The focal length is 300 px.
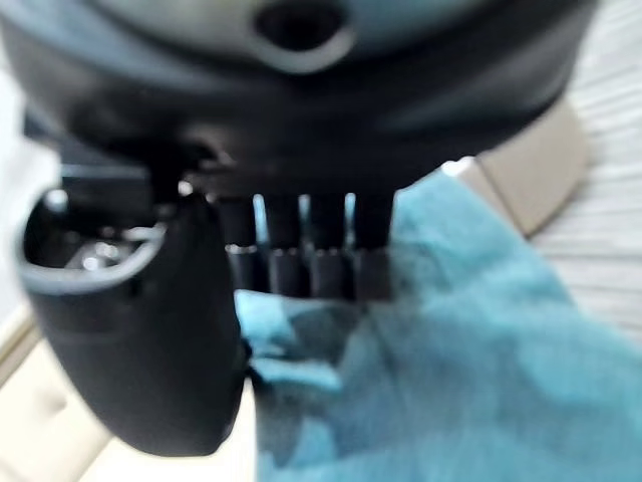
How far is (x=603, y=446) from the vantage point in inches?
3.26

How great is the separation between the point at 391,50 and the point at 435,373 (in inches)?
3.85

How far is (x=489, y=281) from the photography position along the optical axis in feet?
0.442

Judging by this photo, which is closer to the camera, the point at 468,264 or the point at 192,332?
the point at 192,332

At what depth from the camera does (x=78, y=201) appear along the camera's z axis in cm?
6.4

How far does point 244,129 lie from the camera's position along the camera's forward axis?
0.185 feet

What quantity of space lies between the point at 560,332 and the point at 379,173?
0.099m

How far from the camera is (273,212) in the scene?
11.0 centimetres

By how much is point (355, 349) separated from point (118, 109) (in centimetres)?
9.6

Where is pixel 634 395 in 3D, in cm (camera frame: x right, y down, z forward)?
(9.3, 4.2, 8.7)

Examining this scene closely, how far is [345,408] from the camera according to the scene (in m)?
0.105

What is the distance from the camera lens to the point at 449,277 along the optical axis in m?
0.140

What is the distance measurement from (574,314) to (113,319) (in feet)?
0.513

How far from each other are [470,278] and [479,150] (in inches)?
3.32

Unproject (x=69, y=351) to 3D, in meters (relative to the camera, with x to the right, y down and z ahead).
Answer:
(-0.055, 0.022, 0.066)

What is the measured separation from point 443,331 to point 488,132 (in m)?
0.073

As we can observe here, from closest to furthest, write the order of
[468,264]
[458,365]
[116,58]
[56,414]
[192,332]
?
[116,58] < [192,332] < [458,365] < [468,264] < [56,414]

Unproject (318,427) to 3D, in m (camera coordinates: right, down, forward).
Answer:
(0.000, 0.060, 0.103)

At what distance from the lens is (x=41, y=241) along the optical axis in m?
0.064

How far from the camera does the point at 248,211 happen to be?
11.2cm

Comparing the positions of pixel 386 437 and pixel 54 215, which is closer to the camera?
pixel 54 215

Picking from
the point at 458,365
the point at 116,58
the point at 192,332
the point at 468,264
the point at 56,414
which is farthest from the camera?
the point at 56,414

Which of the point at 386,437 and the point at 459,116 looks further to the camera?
the point at 386,437
